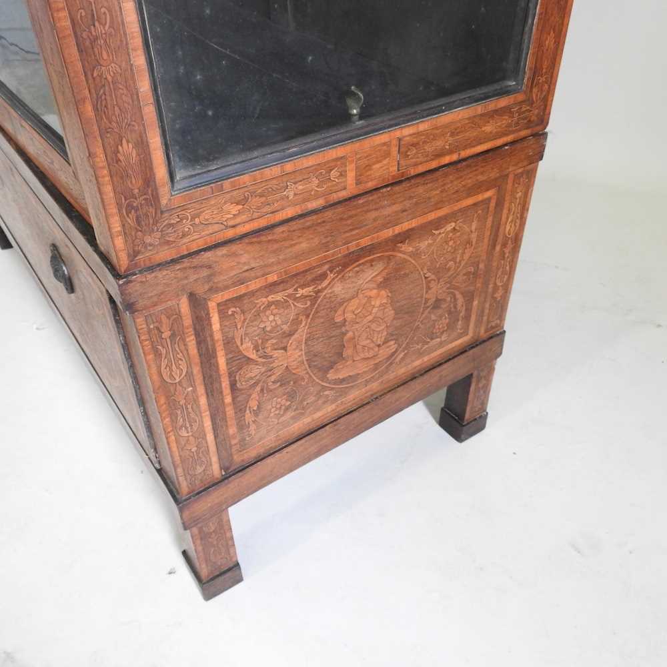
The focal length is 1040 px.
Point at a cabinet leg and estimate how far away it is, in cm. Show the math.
Pixel: (213, 555)
Edges: (210, 519), (215, 596)
Size in the image = sqrt((215 - 210)**2 + (596 - 519)**2) = 77 px
True size ~ 8.5 cm
Depth = focal length * true size / size in the image = 1040 * 8.5 / 77 = 114.8 cm
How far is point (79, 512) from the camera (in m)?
1.263
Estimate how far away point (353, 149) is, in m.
0.957
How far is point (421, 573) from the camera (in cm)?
118.1
